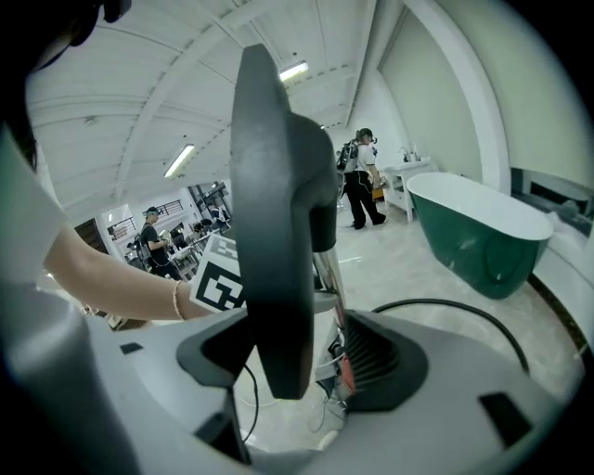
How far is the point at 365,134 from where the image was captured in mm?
1569

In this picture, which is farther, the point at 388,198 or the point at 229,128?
the point at 229,128

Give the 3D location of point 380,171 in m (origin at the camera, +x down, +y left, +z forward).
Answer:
(-1.237, -1.478, 2.180)

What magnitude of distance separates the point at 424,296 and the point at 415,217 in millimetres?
1450

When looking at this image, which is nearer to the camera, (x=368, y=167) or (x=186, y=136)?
(x=368, y=167)

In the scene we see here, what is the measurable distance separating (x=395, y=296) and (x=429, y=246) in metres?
0.629

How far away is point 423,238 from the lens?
1.270 metres

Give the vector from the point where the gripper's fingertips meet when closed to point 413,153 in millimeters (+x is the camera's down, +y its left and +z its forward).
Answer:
(-1273, -1639, 1360)

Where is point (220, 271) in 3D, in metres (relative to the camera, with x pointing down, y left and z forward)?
(0.033, 0.080, 0.131)

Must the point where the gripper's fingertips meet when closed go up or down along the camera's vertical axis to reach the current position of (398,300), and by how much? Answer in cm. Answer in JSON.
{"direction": "down", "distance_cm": 39.7}

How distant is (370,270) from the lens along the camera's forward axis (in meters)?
1.266

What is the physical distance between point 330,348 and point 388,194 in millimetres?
2608

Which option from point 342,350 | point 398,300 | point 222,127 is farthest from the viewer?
point 222,127

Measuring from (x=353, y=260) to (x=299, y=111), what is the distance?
399.8 cm

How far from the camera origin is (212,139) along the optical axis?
2.603 meters

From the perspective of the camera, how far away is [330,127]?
4202 mm

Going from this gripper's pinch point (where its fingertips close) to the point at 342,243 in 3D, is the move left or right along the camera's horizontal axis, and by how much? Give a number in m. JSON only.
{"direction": "right", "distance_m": 0.643}

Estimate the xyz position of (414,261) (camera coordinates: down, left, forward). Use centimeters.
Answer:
(20.5, -109.1, 108.9)

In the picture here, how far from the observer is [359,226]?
212.8 centimetres

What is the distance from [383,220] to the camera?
200.8 centimetres

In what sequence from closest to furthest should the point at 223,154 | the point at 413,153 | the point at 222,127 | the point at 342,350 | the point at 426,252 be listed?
the point at 342,350 → the point at 426,252 → the point at 413,153 → the point at 222,127 → the point at 223,154

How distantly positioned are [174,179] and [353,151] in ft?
15.911

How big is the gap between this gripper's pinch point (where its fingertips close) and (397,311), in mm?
1080

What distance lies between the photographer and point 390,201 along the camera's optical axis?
2.215 meters

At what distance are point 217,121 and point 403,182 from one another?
3.485 meters

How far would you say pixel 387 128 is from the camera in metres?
1.994

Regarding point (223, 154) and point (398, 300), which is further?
point (223, 154)
